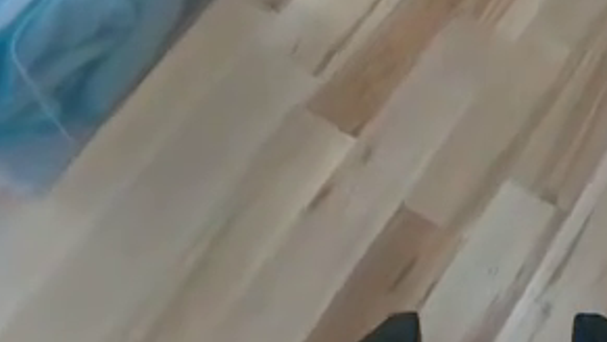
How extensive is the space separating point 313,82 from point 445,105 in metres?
0.08

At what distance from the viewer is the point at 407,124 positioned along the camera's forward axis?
0.42m

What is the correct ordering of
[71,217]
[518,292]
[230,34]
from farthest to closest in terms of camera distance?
[230,34] → [71,217] → [518,292]

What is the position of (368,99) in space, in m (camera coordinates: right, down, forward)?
(0.041, -0.044, 0.427)

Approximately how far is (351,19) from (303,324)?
201 millimetres

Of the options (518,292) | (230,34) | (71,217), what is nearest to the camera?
(518,292)

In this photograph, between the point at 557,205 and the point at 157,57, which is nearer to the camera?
the point at 557,205

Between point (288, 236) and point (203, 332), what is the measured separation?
0.229 ft

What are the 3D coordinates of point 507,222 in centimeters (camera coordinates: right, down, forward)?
(12.1, 3.0, 38.6)

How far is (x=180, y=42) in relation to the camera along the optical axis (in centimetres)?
45.1

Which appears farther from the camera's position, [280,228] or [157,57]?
[157,57]

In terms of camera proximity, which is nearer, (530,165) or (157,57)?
(530,165)

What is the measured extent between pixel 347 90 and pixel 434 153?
0.223 ft

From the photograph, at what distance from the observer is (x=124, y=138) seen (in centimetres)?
42.8

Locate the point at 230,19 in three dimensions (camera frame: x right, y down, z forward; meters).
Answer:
(-0.043, -0.095, 0.457)

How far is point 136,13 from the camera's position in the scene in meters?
0.40

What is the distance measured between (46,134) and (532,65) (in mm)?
288

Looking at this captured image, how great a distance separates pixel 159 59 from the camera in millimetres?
444

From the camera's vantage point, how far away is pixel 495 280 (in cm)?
37.3

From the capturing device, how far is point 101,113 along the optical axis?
42.7 centimetres

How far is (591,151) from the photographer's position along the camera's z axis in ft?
1.31

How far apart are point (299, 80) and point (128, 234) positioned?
13.6cm

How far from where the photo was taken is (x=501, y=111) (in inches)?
16.40
